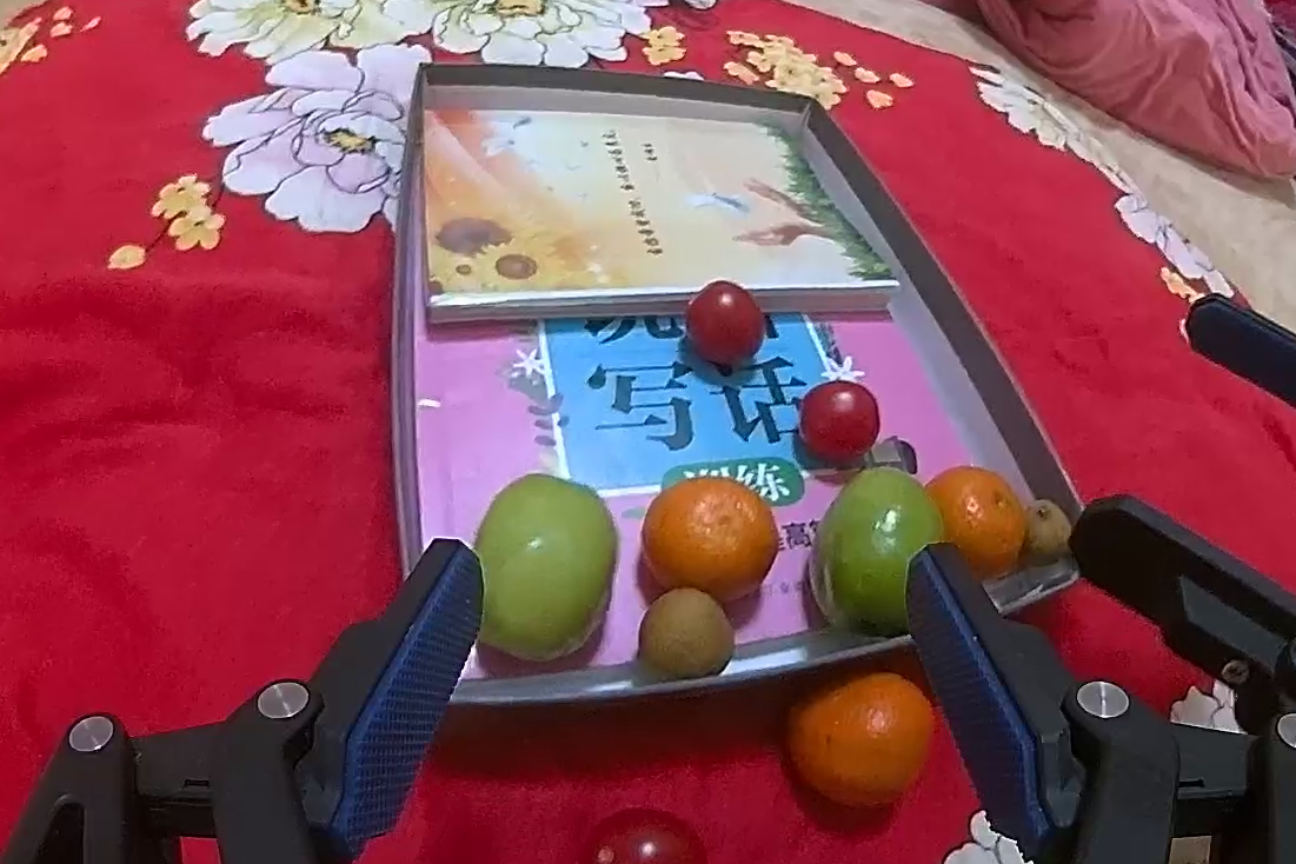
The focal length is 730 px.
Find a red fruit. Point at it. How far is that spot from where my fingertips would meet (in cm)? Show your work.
Where the fingertips would meet: pixel (700, 552), depth: about 13.1 cm
Red fruit: pixel (725, 318), depth: about 26.3 cm
Forward = object depth - fingertip depth = 26.3 - 13.1 = 13.2 cm
Right of the fingertips: about 0.9 cm
Down from the fingertips: about -5.1 cm
Distance = sqrt(forward^2 + right^2 + down^2) = sqrt(13.2^2 + 0.9^2 + (-5.1)^2) = 14.2 cm
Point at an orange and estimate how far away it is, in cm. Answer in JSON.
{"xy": [856, 738], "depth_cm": 17.3}
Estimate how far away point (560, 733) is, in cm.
17.6
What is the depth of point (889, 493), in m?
0.205
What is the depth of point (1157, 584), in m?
0.102
